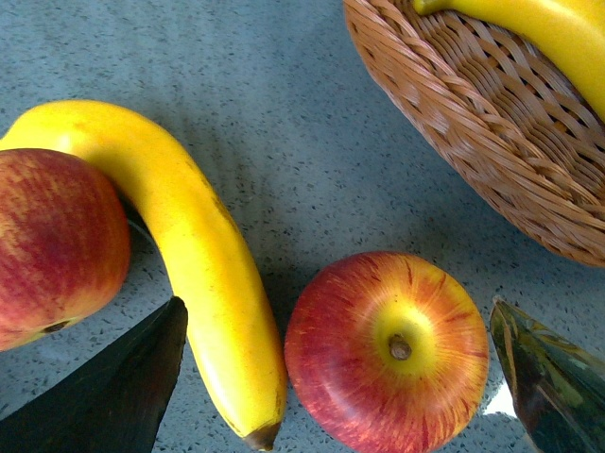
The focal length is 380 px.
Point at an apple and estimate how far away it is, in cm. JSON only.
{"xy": [388, 354], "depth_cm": 12.5}
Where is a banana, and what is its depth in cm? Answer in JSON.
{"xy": [233, 339], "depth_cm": 14.5}
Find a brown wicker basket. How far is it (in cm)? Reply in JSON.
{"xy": [534, 151], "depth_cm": 15.8}
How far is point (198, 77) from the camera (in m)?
0.238
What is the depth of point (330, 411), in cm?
11.8
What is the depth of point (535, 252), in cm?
22.1
